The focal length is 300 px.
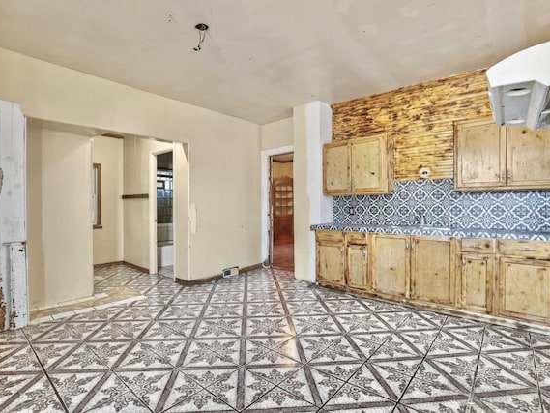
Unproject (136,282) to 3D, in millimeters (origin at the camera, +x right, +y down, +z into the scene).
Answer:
(-2176, 1200, 4642)

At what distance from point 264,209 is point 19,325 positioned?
12.7 ft

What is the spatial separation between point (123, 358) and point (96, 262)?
4053 mm

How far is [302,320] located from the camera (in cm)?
312

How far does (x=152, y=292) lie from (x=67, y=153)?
2.13 metres

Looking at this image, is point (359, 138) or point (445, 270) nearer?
point (445, 270)

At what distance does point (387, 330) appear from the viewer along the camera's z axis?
289 cm

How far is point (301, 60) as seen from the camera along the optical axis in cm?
315

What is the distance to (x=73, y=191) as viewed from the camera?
378 cm

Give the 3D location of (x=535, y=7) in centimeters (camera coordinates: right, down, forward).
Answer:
(195, -149, 232)

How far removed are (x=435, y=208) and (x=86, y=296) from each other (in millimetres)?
4676

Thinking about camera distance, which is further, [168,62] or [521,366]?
[168,62]

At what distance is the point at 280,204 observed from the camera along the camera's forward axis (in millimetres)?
9731

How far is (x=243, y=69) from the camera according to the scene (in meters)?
3.32

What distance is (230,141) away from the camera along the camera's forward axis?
516cm

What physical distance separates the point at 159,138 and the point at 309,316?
3.03 meters

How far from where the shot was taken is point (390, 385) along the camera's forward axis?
201 cm

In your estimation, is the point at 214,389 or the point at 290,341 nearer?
the point at 214,389

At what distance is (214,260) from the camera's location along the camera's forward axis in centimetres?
486

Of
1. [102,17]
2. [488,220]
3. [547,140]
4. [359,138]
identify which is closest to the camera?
[102,17]

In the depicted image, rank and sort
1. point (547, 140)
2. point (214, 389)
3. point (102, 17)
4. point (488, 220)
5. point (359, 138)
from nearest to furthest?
point (214, 389), point (102, 17), point (547, 140), point (488, 220), point (359, 138)

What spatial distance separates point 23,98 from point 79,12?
4.07ft

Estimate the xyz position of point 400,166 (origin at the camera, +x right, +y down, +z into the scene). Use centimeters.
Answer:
(171, -54, 415)
